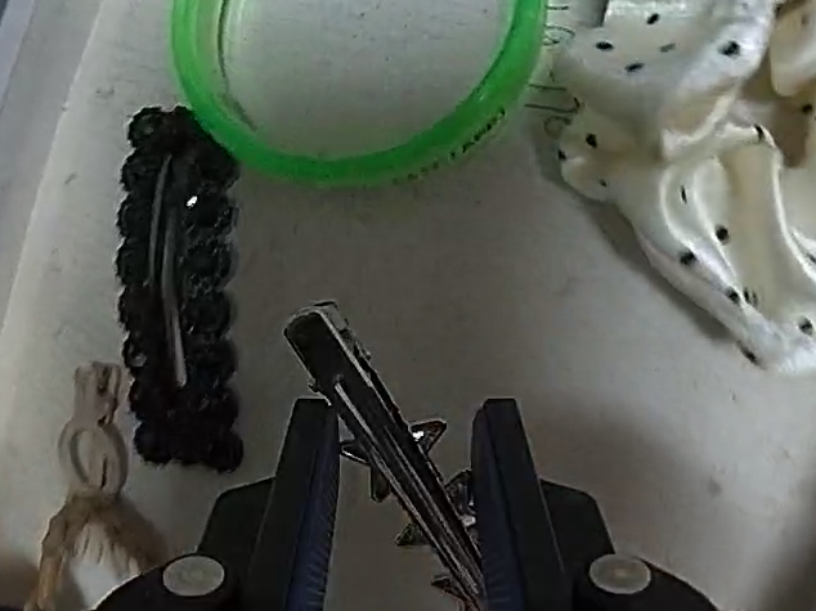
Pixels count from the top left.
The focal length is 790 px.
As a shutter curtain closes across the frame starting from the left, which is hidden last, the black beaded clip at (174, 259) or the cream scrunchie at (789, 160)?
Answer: the cream scrunchie
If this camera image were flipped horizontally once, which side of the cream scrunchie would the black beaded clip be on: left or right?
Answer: right
